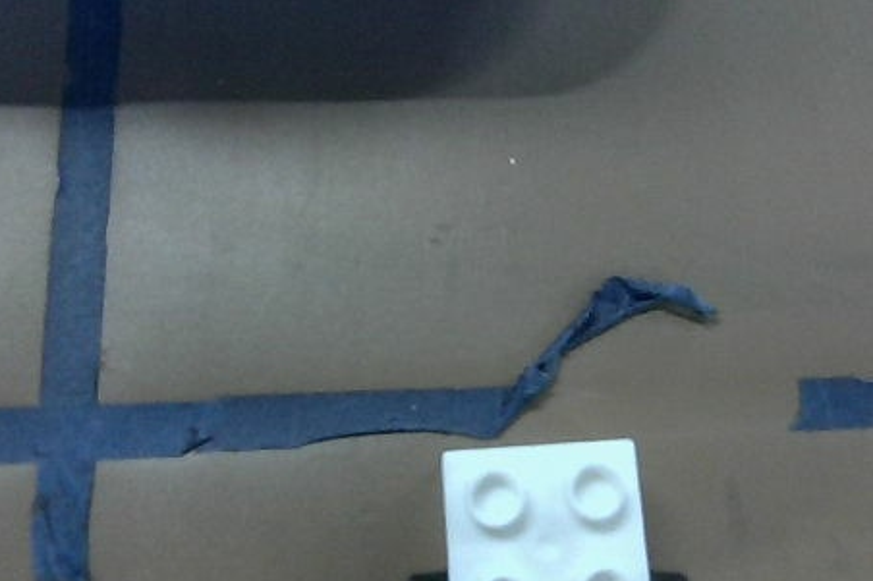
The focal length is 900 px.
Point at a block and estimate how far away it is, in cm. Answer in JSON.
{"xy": [547, 558], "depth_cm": 14.4}
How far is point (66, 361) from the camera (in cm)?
16.4
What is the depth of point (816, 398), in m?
0.17
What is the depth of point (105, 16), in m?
0.18
